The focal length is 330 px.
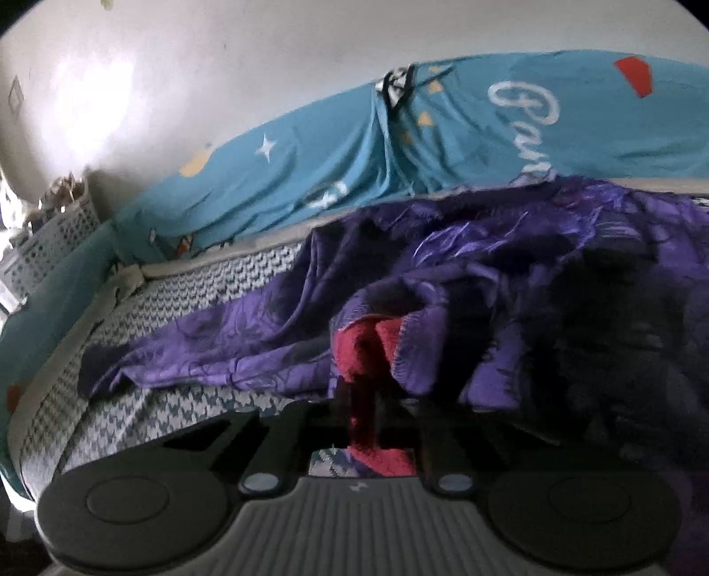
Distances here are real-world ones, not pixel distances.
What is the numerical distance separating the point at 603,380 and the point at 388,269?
0.203 metres

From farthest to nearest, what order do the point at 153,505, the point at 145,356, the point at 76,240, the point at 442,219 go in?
1. the point at 76,240
2. the point at 145,356
3. the point at 442,219
4. the point at 153,505

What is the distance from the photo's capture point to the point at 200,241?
56.3cm

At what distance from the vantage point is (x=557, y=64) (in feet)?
0.842

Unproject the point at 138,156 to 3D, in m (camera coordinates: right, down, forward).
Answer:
(-0.515, -0.354, 0.594)

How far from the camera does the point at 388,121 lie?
1.171 feet

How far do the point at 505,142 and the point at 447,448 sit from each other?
14.64 inches

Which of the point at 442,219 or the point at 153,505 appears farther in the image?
the point at 442,219

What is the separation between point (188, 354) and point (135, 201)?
0.508m

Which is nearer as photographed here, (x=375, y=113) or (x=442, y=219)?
(x=442, y=219)

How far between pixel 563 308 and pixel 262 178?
1.435 feet

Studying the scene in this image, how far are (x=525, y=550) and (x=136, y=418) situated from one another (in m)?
0.372

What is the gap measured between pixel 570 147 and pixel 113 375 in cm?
64.3

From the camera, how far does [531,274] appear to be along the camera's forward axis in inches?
8.67

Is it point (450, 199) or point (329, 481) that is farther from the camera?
point (450, 199)

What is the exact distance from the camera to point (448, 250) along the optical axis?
0.900 feet

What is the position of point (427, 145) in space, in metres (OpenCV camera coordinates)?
(0.085, -0.194, 0.357)

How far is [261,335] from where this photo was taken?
28.9cm

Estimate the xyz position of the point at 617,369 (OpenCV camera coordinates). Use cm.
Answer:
(14.2, 3.4, 13.7)

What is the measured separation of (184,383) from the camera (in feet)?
1.021

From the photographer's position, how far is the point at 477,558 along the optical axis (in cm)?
3.6

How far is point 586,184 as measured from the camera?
261mm

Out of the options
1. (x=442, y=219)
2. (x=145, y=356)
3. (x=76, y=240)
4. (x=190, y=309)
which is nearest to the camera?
(x=442, y=219)
